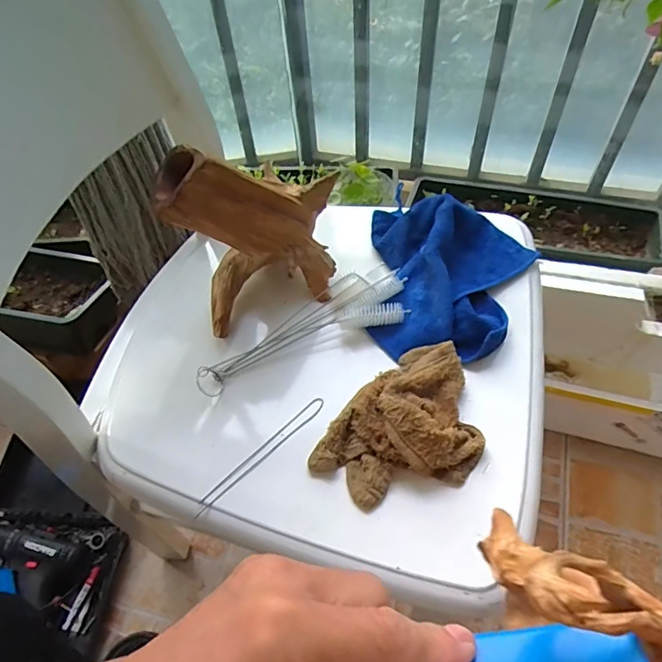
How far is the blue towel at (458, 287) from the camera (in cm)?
49.4
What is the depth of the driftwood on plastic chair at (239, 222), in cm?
46.6
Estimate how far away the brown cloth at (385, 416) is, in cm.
40.0
